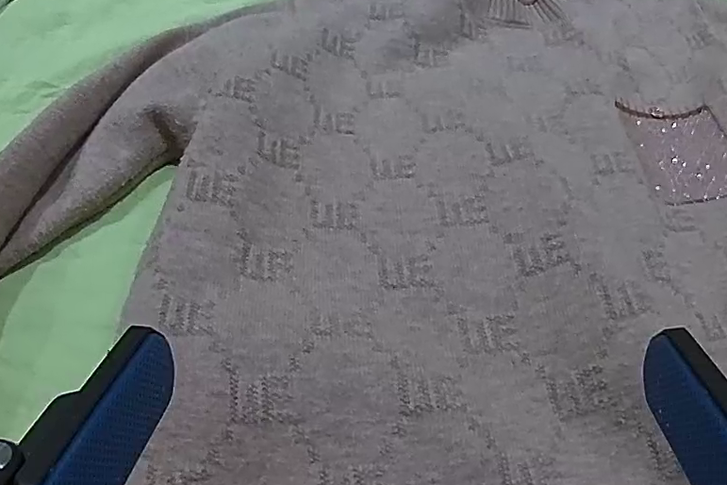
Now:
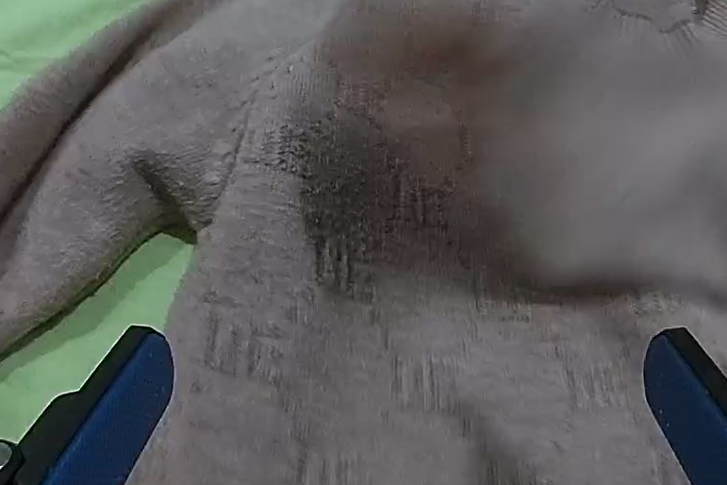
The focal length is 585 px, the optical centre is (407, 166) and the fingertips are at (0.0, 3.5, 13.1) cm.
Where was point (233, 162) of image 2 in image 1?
[210, 115]
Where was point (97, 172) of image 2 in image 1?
[124, 122]
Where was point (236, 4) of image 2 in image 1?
[210, 31]
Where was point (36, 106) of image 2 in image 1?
[80, 98]
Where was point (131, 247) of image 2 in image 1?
[147, 169]
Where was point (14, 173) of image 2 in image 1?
[69, 133]
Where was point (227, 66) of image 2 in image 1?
[204, 58]
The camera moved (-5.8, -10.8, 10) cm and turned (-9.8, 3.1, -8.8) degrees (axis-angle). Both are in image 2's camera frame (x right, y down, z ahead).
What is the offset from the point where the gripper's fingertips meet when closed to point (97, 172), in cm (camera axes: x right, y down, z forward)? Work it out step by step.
In image 1: (124, 122)
Lens distortion: large, but it has little effect on this depth
Corrected for the turn = (124, 122) rotated by (9.8, -3.1, 8.8) degrees = (92, -32)
Shift in y = -32 - 172 = -204 px
Pixels from centre = -32 - 166 = -198 px
Depth = (focal length * move down - pixels from centre * move ahead) / shift = (585 * (-10.8) - (-198) * 10) / (-204) = (-6318 - (-1980)) / (-204) = -4338 / (-204) = 21.3 cm
Right of the camera ≈ -12.5 cm
Down from the camera ≈ 0.2 cm
From the fingertips = (right, down, depth) - fingertips = (-12.5, 0.2, 21.3) - (0.0, 3.5, 13.1) = (-12.5, -3.3, 8.2) cm
Between the fingers? no
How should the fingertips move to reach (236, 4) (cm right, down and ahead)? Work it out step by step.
In image 1: (210, 31)
Lens distortion: small
Corrected for the turn = (210, 31) rotated by (9.8, -3.1, 8.8) degrees = (194, -118)
Shift in y = -118 - 4 = -122 px
Pixels from centre = -118 - 166 = -284 px
Depth = (focal length * move down - pixels from centre * move ahead) / shift = (585 * (-10.8) - (-284) * 10) / (-122) = (-6318 - (-2840)) / (-122) = -3478 / (-122) = 28.5 cm
Right of the camera ≈ -8.8 cm
Down from the camera ≈ -8.4 cm
From the fingertips = (right, down, depth) - fingertips = (-8.8, -8.4, 28.5) - (0.0, 3.5, 13.1) = (-8.8, -11.9, 15.4) cm
Between the fingers? no
